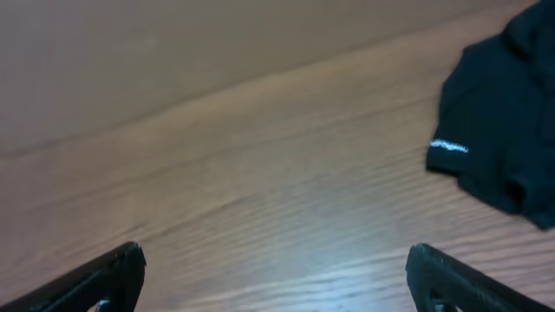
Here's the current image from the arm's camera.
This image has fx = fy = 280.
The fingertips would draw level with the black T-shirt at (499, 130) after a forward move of 25.3 centimeters.
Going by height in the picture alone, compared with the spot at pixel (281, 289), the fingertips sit higher.
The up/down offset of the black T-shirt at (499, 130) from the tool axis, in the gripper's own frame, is 4.3 centimeters down.
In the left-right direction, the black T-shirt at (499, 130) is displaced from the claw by 27.3 centimeters to the right.
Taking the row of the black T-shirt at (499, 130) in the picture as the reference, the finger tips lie below it.
